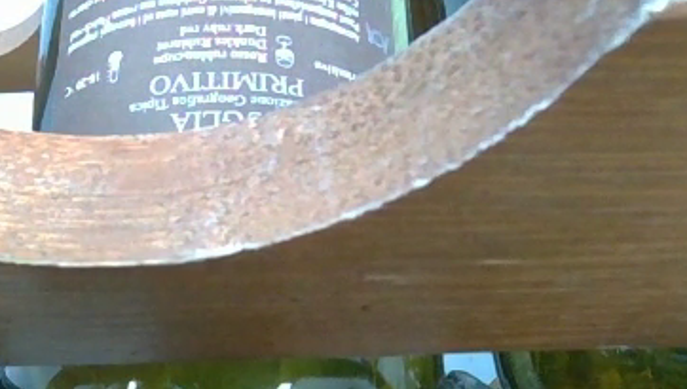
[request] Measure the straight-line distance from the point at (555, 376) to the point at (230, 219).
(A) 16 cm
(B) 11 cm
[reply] (B)
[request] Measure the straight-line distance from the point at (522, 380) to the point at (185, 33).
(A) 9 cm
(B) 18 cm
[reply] (A)
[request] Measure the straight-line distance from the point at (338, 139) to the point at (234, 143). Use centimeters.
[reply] 1 cm
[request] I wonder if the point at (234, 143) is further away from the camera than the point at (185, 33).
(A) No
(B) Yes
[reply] (A)
